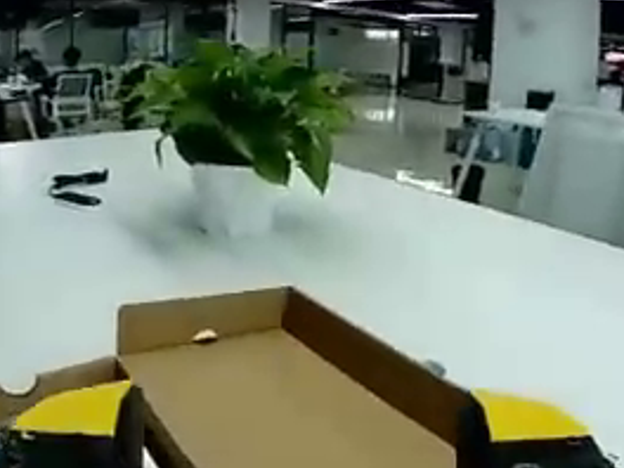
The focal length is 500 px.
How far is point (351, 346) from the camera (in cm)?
35.8
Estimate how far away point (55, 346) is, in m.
0.478
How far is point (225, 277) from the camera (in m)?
0.681
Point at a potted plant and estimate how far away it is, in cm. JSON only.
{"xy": [247, 114], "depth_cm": 74.5}
